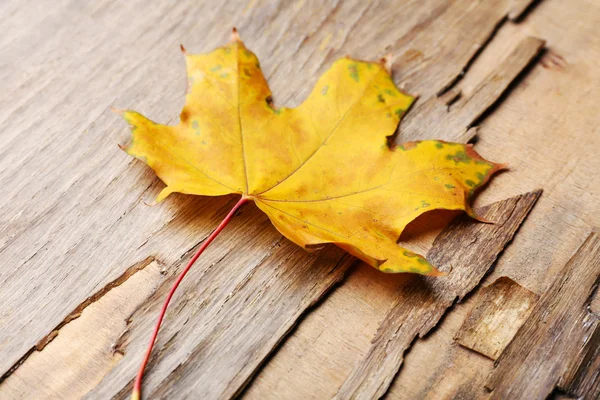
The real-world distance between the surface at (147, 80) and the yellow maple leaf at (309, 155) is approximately 7.9cm.
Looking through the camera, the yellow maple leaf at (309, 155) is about 28.9cm away.
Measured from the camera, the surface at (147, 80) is 33.0cm away.
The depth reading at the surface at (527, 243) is 28.7cm.
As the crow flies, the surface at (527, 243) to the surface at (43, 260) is 15.5cm.
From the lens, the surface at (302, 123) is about 29.6cm away.
